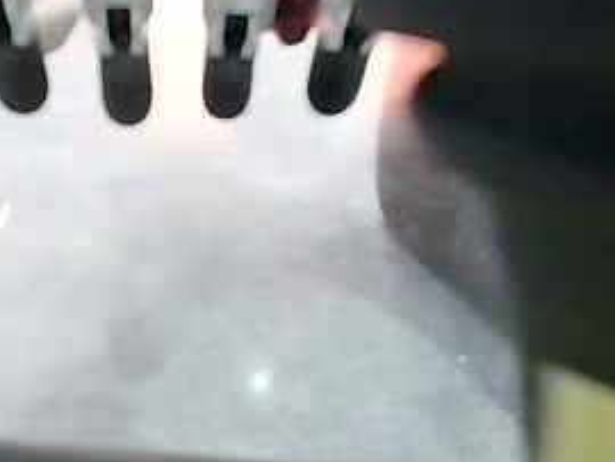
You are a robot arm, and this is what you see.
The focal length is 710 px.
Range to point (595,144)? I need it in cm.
5.6 cm
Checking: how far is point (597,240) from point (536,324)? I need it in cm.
1.1 cm
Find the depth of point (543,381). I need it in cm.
6.7 cm
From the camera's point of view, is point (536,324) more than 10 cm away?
No
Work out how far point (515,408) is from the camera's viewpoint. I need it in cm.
19.8 cm
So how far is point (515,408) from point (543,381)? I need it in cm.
13.9 cm
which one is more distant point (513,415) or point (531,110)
Point (513,415)
